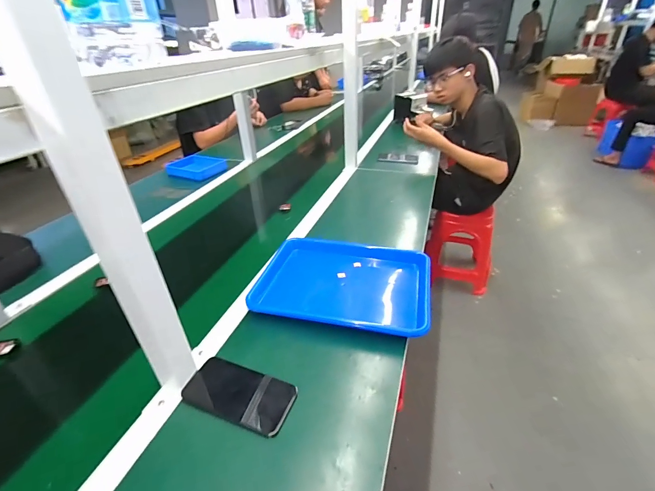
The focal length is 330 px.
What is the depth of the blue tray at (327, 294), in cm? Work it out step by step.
Edge pixels: (251, 288), (431, 312)
Actual size parallel to the image plane ~ 37.9 cm
Size in the image = sqrt((431 - 251)**2 + (312 - 288)**2) = 182 px
Distance = focal length * actual size / size in the image = 330 * 37.9 / 182 = 68.7 cm
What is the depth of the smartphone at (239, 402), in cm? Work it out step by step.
Edge pixels: (192, 377), (287, 416)
Actual size parallel to the image plane ~ 15.2 cm
Size in the image = sqrt((287 - 192)**2 + (416 - 377)**2) = 103 px
Distance = focal length * actual size / size in the image = 330 * 15.2 / 103 = 48.7 cm
